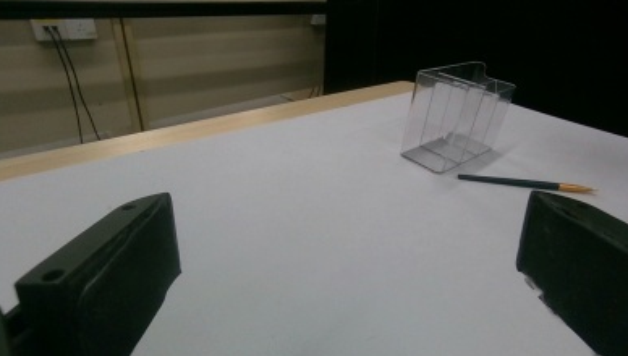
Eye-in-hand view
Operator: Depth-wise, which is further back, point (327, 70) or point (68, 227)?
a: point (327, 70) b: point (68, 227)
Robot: a
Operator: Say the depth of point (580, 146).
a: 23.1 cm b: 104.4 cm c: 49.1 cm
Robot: c
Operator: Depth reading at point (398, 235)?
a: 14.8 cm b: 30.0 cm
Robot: b
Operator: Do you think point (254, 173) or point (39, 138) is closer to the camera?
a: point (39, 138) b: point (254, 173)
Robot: b
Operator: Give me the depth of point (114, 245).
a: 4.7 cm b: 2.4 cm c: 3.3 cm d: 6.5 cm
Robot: d
